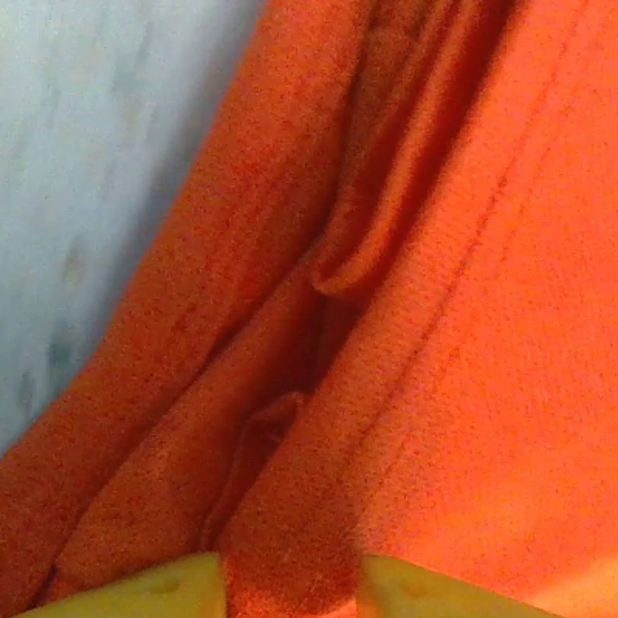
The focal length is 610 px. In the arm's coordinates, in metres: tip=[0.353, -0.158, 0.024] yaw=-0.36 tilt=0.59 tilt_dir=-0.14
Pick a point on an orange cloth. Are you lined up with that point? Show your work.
Orange cloth: pixel (443, 321)
Going straight down, the gripper lands at: (288, 587)
Offset right in the picture: about 0.027 m
Offset up in the picture: about 0.039 m
Picture right, in the arm's axes = (cos(yaw), sin(yaw)) = (cos(-0.36), sin(-0.36)) = (0.936, -0.352)
Picture up, in the arm's axes = (-sin(yaw), cos(yaw)) = (0.352, 0.936)
Move = offset right * picture right + offset up * picture up = 0.027 * (0.936, -0.352) + 0.039 * (0.352, 0.936) = (0.039, 0.027) m
Goal = tip + move = (0.353, -0.158) + (0.039, 0.027) = (0.392, -0.131) m
Length of the move = sqrt(0.039^2 + 0.027^2) = 0.047 m
Lined up (within 0.02 m)? 0.047 >= 0.02, so no
